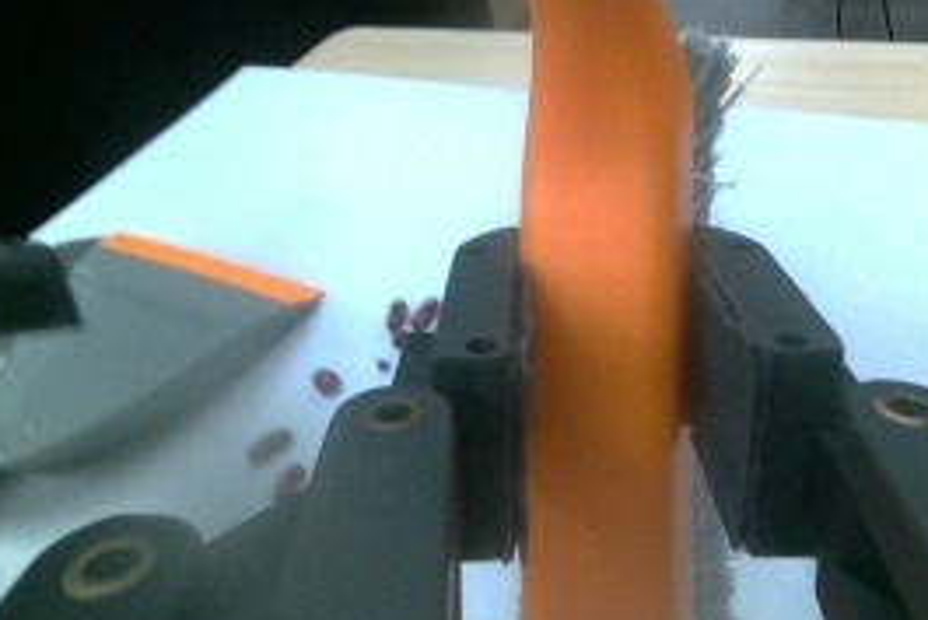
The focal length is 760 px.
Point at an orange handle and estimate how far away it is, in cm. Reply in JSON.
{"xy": [604, 211], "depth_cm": 8.9}
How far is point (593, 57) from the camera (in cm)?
8.8
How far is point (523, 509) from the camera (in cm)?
8.3
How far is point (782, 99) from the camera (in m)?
0.410
